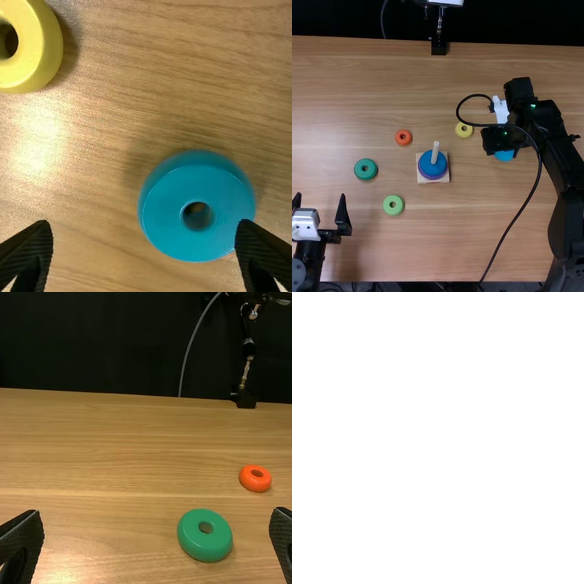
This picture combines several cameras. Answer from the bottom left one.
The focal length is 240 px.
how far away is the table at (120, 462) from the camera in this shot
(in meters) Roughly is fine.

about 0.36 meters

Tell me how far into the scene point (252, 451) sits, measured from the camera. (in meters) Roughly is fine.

about 0.42 meters

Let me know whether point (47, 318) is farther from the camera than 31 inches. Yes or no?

no

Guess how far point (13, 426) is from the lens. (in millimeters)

about 439 millimeters

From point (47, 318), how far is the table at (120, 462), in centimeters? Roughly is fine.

about 47 centimeters

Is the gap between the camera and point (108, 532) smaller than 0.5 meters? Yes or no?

yes

